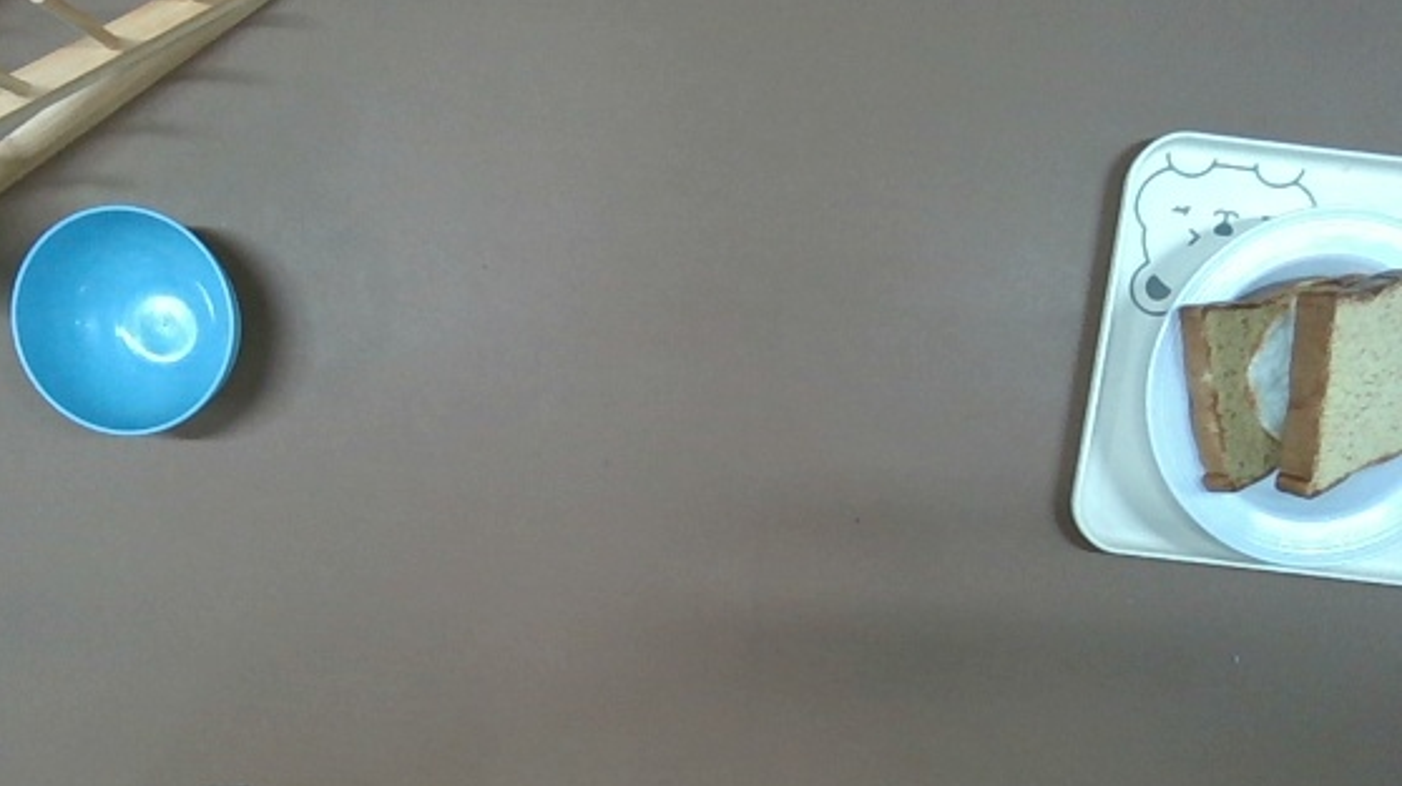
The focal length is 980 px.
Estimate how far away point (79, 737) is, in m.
0.655
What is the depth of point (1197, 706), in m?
0.646
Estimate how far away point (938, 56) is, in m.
0.604
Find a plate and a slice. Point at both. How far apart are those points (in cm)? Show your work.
Plate: pixel (1342, 523), depth ≈ 63.0 cm
Slice: pixel (1342, 423), depth ≈ 53.5 cm
Gap across the image ≈ 9.4 cm
Depth gap = 63.0 - 53.5 = 9.5 cm
Straight-line distance = √(gap across the image² + depth gap²) = √(9.4² + 9.5²) = 13.4 cm
